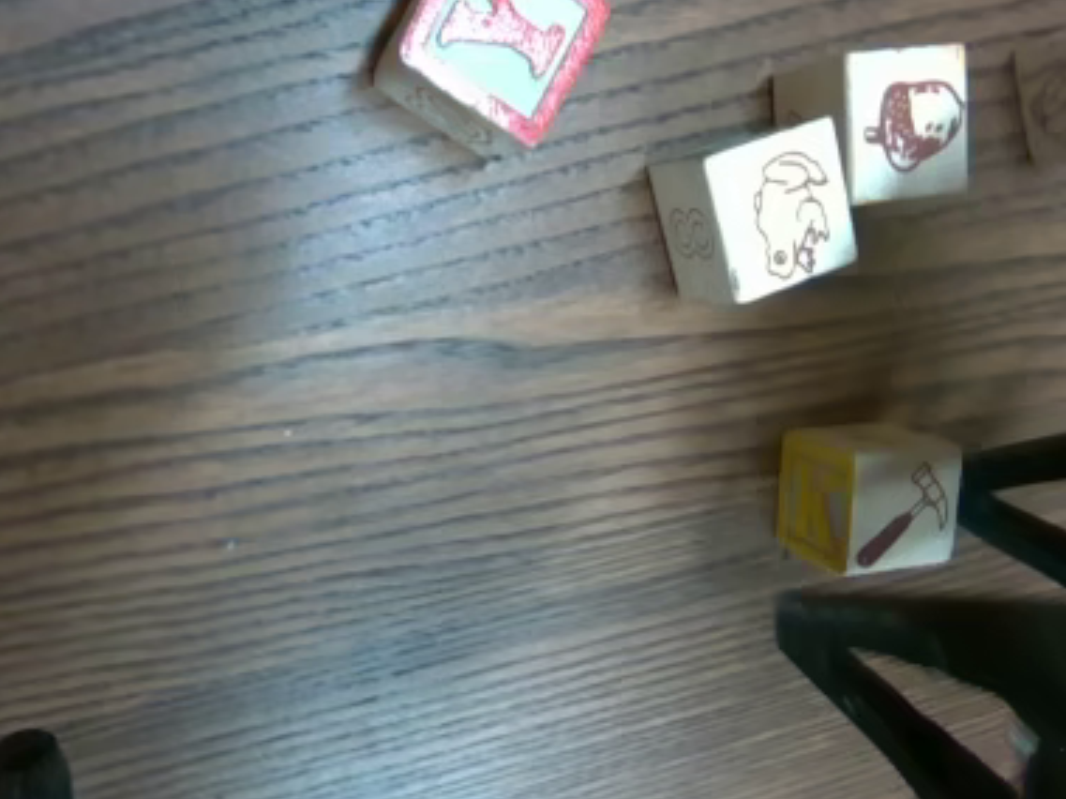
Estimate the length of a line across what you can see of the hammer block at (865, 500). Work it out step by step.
Physical size ≈ 4.1 cm
Endpoints: (780, 500), (957, 500)
Apparent size = 957 − 780 = 177 px
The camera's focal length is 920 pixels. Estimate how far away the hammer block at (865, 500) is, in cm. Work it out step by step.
Depth = focal length × physical size ÷ apparent size = 920 × 4.1 ÷ 177 = 21.3 cm
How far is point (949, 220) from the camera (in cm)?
23.3
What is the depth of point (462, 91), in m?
0.16
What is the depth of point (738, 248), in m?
0.18
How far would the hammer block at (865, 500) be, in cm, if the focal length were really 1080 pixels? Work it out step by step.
Depth = focal length × physical size ÷ apparent size = 1080 × 4.1 ÷ 177 = 25.0 cm
